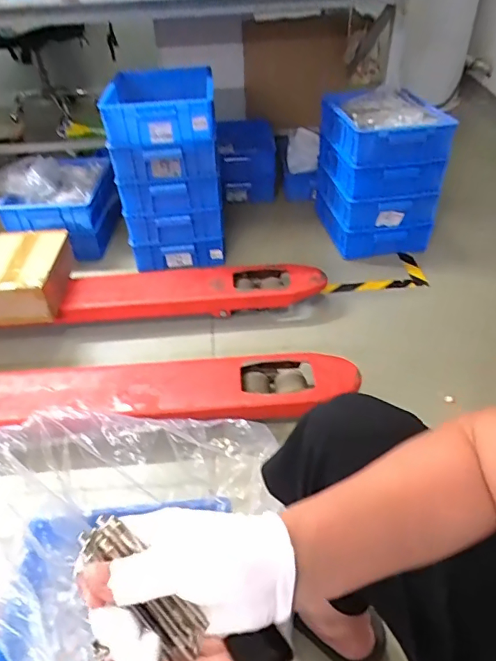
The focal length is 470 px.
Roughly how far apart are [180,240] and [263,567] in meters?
1.270

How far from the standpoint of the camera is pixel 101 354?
1266 mm

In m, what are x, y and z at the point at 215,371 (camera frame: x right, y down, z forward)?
(-0.074, 0.093, 1.080)

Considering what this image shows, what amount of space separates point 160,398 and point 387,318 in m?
0.713

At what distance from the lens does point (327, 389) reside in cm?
109.5

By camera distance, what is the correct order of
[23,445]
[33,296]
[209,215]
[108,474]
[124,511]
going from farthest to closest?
1. [209,215]
2. [33,296]
3. [108,474]
4. [124,511]
5. [23,445]

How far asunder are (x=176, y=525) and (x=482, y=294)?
4.386 ft

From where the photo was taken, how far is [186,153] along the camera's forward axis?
1.265 m

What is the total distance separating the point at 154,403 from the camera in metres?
1.011

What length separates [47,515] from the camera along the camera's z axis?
27.31 inches

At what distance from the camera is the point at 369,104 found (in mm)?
1412

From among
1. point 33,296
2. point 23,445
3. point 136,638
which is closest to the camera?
point 136,638

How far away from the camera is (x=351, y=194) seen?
55.07 inches

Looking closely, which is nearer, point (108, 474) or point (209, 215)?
point (108, 474)

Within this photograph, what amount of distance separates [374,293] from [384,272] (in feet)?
0.577

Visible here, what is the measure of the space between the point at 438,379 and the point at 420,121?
74.8 centimetres

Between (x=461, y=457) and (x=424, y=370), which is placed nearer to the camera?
(x=461, y=457)

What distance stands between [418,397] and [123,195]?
1.054 metres

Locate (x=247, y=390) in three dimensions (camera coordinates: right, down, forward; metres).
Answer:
(-0.002, 0.131, 1.027)

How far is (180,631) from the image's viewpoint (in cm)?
29.2

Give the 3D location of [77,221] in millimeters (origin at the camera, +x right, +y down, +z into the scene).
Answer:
(-541, -346, 1490)

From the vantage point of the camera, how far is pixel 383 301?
1393 millimetres
